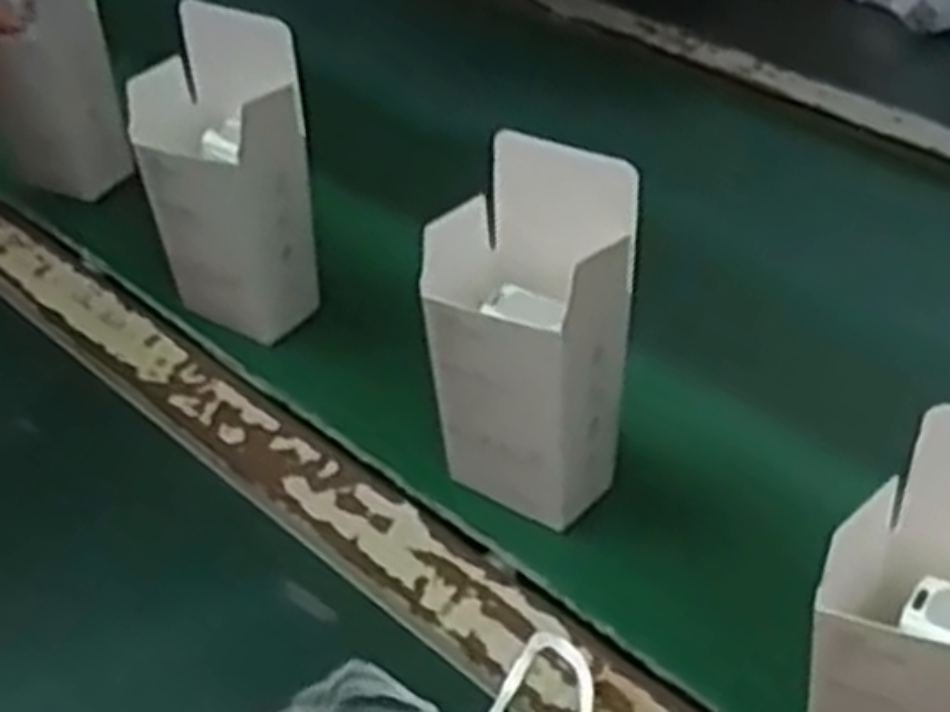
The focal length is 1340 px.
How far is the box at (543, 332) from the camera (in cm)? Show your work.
Edge pixels: (546, 139), (508, 509)
Physical span ≈ 14.8 cm
Span in pixels = √((546 − 508)² + (509 − 139)²) = 372 px
Distance = focal length × physical span / span in pixels = 1340 × 14.8 / 372 = 53.3 cm
